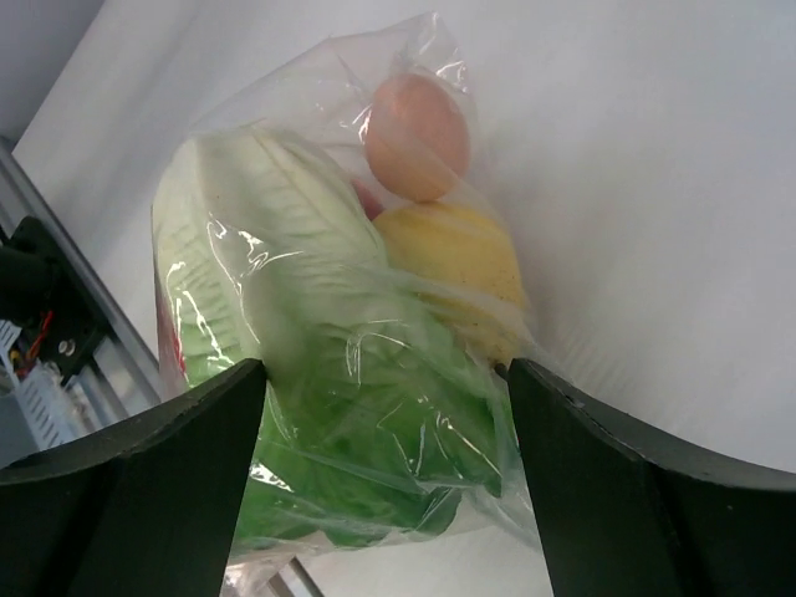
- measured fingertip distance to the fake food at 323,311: 2.6 centimeters.
